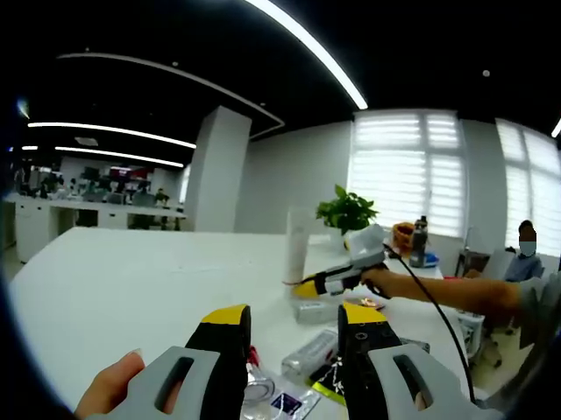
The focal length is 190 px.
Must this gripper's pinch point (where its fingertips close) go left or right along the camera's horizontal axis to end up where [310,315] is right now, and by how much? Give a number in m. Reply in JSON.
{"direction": "right", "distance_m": 0.035}

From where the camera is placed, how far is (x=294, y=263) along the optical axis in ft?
1.155

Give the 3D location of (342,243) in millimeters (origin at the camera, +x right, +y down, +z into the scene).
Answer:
(276, 117, 947)

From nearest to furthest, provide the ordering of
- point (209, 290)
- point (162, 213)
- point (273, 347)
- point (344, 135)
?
point (273, 347), point (209, 290), point (162, 213), point (344, 135)

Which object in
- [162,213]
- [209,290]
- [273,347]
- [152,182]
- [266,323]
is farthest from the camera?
[152,182]

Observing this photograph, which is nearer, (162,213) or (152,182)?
(162,213)

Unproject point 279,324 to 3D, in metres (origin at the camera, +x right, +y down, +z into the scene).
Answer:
(-0.016, 0.158, 0.256)

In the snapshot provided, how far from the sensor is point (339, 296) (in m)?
0.392

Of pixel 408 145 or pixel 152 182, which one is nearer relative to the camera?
pixel 408 145

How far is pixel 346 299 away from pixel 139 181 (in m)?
5.511

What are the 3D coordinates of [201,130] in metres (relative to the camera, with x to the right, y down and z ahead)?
(-1.585, -1.626, 2.769)

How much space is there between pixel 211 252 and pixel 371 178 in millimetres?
2317

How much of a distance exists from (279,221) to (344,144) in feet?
5.603

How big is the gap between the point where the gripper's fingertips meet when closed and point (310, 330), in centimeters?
17.1

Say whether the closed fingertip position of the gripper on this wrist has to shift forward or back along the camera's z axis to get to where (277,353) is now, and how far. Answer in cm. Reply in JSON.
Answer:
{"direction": "forward", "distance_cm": 6.0}

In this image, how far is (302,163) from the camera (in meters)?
3.051

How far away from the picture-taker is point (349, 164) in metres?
2.514

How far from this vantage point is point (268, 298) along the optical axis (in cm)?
34.1

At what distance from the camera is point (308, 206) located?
2.914 metres

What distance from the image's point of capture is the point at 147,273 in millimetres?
316

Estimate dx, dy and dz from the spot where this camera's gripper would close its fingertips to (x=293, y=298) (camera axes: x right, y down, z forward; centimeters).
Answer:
(1.0, 10.7, 23.2)

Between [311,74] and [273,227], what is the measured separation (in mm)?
2607

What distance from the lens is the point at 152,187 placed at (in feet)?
13.348

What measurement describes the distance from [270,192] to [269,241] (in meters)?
2.540

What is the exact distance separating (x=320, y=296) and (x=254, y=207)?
3.473 m

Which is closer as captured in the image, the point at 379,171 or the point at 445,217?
the point at 445,217

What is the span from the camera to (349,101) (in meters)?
2.322
